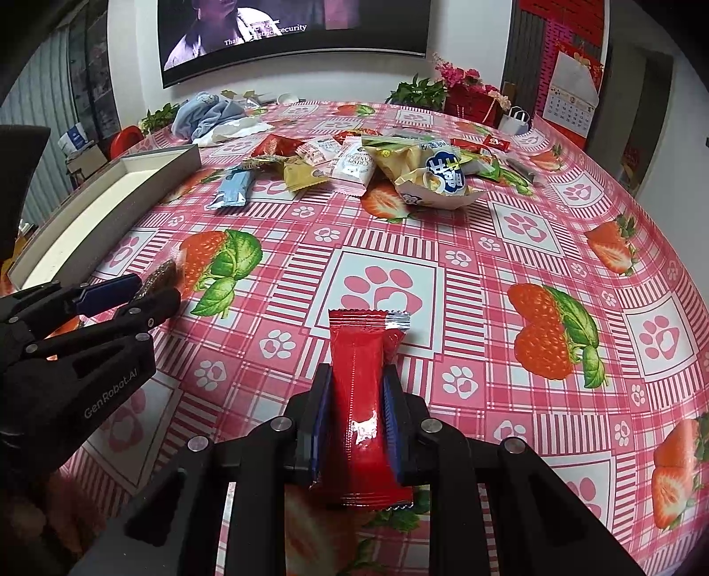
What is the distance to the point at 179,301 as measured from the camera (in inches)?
5.83

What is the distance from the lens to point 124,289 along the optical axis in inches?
5.25

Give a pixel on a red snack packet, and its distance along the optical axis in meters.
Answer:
(361, 390), 0.103 meters

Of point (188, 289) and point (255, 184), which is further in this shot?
point (255, 184)

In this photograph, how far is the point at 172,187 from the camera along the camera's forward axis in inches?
9.96

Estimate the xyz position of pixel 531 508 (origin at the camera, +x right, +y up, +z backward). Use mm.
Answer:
(41, -49, -41)

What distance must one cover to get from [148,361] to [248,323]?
0.068 meters

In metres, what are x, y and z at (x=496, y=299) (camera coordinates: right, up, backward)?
(0.091, 0.003, -0.163)

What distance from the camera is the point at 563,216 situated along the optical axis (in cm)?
24.8

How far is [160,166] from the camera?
0.993 ft

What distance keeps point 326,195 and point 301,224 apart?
2.02 inches

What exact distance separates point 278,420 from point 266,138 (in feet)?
1.025

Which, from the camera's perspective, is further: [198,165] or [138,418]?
[198,165]

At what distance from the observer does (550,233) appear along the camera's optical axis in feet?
0.725

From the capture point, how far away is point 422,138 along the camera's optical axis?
0.337 m

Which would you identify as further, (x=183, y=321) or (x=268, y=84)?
(x=268, y=84)

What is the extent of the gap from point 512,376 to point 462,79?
1508mm

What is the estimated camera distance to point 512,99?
3.395ft
